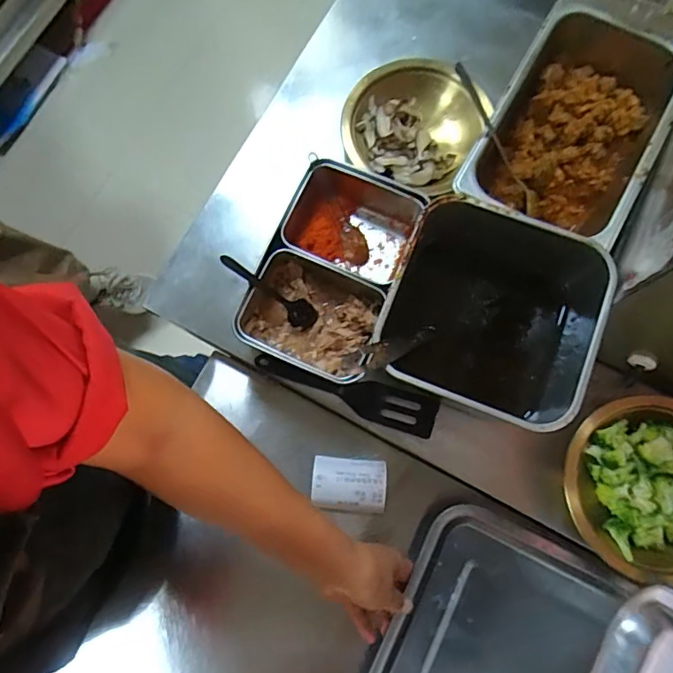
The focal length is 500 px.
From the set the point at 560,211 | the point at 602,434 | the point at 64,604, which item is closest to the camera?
the point at 64,604

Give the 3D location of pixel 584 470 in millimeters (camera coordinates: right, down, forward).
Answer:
(254, 137, 515)

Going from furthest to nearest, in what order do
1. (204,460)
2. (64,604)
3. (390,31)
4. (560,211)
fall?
1. (390,31)
2. (560,211)
3. (64,604)
4. (204,460)

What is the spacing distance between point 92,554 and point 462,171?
49.0cm

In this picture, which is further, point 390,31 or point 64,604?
point 390,31

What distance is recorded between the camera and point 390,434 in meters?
0.541

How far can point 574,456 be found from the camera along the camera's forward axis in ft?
1.685

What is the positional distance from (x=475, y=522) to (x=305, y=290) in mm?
302

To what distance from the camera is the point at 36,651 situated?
38.3cm

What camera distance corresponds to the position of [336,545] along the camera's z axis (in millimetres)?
418

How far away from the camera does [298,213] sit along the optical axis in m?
0.549

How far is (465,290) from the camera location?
0.569 metres

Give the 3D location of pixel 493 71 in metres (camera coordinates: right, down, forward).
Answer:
(0.197, -0.332, 0.630)

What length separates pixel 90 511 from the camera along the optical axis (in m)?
0.422

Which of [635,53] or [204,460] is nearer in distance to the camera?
[204,460]

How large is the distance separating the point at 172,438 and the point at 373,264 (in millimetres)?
321

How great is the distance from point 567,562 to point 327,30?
2.264 feet

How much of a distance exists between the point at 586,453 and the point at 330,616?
0.323 meters

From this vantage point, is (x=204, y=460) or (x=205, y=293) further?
(x=205, y=293)

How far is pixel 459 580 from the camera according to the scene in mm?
517

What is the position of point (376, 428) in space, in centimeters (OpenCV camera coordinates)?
(4.3, 9.9, 54.2)

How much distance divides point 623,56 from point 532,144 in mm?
160

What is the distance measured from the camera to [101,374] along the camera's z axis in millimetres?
282
